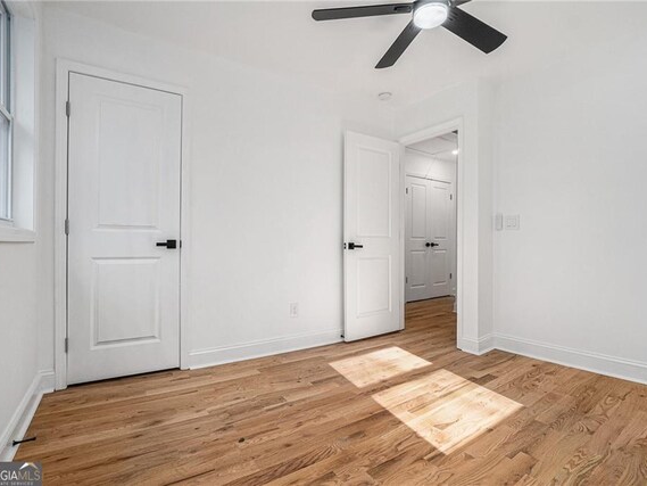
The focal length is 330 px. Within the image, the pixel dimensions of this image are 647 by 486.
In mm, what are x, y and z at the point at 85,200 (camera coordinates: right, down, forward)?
(-1595, -283, 2290)

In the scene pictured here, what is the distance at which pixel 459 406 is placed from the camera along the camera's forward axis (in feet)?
6.33

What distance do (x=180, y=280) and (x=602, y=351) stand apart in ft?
10.5

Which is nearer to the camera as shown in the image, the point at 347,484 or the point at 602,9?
the point at 347,484

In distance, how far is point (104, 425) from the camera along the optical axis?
1.78 metres

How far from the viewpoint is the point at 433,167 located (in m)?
5.86

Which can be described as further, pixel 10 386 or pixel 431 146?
pixel 431 146

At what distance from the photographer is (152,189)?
2.47 meters

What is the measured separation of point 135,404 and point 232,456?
0.86m

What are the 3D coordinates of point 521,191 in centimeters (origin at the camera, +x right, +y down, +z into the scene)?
(176, -45, 290)

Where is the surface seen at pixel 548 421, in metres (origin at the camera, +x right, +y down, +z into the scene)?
(1.21, 0.96, 1.75)

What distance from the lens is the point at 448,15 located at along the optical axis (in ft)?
5.99

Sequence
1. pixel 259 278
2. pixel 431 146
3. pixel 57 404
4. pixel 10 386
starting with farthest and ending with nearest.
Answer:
pixel 431 146 > pixel 259 278 > pixel 57 404 > pixel 10 386

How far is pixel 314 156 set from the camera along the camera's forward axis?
315 cm

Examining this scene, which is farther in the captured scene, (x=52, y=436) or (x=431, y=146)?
(x=431, y=146)

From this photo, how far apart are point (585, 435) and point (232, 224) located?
8.47ft

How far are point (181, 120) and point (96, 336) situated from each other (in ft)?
5.42

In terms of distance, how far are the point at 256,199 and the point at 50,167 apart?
53.3 inches

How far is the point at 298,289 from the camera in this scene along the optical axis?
306 cm

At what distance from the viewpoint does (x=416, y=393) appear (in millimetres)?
2120

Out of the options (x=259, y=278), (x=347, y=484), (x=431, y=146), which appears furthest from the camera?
(x=431, y=146)

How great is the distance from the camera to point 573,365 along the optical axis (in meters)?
2.56

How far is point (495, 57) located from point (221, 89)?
2217 mm
